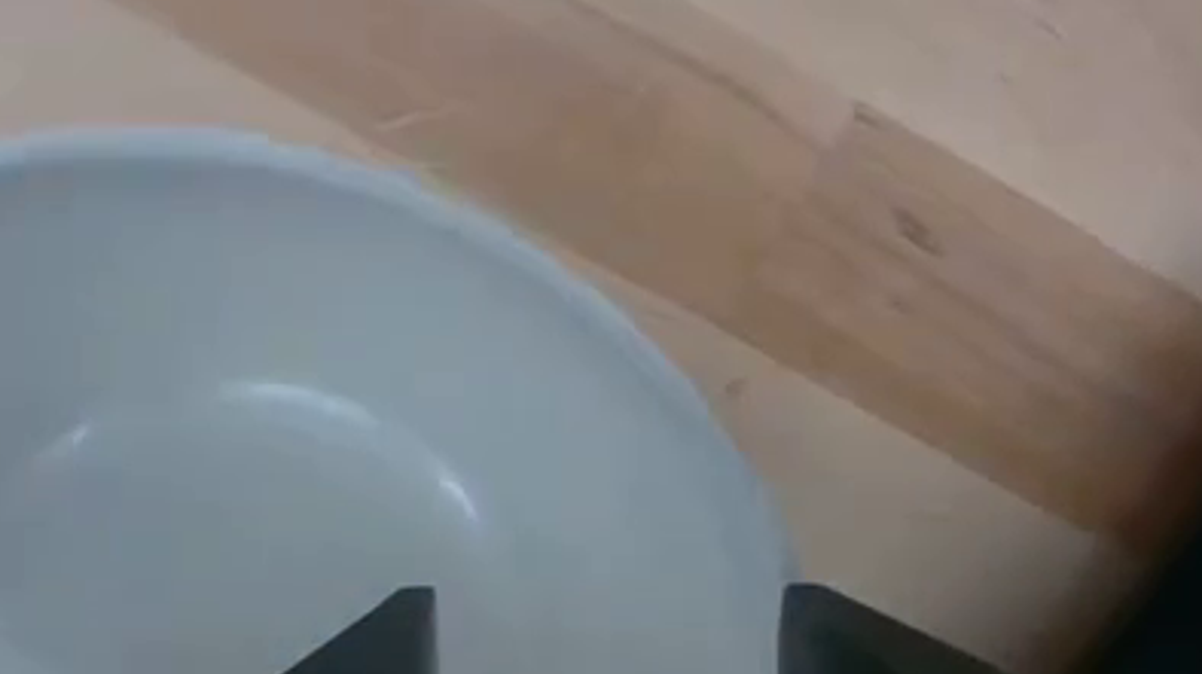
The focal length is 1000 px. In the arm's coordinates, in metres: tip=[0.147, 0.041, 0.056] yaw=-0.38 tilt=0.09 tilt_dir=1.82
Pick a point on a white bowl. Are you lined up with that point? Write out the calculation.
White bowl: at (117, 394)
Spot straight below the gripper: (596, 452)
Gap right in the image: about -0.084 m
Gap up in the image: about 0.009 m
Image right, in the arm's axes = (cos(yaw), sin(yaw)) = (cos(-0.38), sin(-0.38)) = (0.929, -0.371)
Image up, in the arm's axes = (-sin(yaw), cos(yaw)) = (0.371, 0.929)
Move = gap right * image right + gap up * image up = -0.084 * (0.929, -0.371) + 0.009 * (0.371, 0.929) = (-0.075, 0.040) m
New position = tip + move = (0.147, 0.041) + (-0.075, 0.040) = (0.072, 0.081) m
Length of the move = sqrt((-0.075)^2 + 0.040^2) = 0.085 m
Lined up (within 0.02 m)? 0.085 >= 0.02, so no
